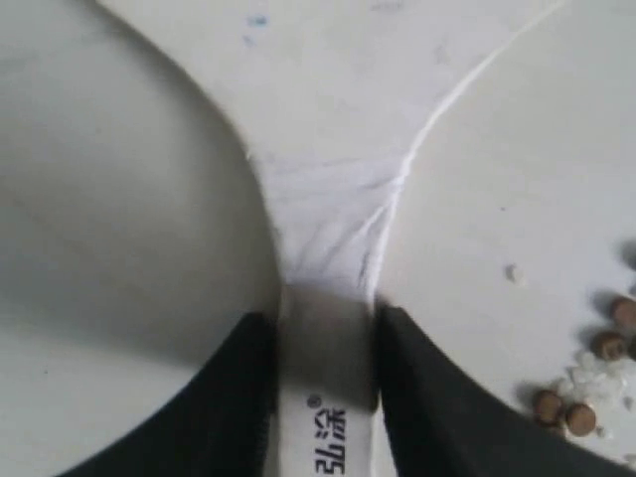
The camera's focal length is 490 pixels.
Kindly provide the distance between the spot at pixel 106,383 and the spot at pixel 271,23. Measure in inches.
~3.7 inches
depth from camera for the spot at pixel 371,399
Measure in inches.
~4.3 inches
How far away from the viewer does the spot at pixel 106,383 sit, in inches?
~4.8 inches
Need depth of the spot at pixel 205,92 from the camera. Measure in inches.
~3.9 inches
